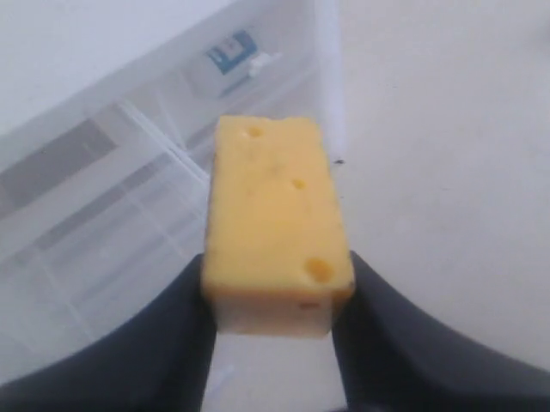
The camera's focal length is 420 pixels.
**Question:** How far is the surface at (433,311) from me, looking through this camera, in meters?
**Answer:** It's about 0.366 m away.

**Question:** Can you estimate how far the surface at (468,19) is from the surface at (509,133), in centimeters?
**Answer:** About 24.3 cm.

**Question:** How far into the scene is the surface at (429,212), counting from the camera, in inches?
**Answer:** Estimated at 16.9 in.

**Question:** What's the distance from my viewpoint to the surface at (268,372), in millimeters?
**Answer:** The surface at (268,372) sits about 355 mm away.

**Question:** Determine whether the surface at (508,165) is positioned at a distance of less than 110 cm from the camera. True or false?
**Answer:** true

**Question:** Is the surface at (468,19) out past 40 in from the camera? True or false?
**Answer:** false

